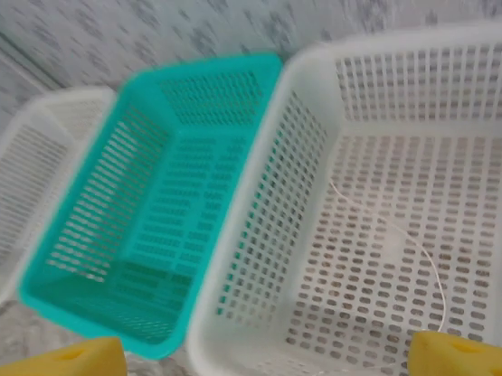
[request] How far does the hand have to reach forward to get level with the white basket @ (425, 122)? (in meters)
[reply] 0.327 meters
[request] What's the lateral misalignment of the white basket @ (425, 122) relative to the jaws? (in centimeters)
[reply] 18.1 centimeters right
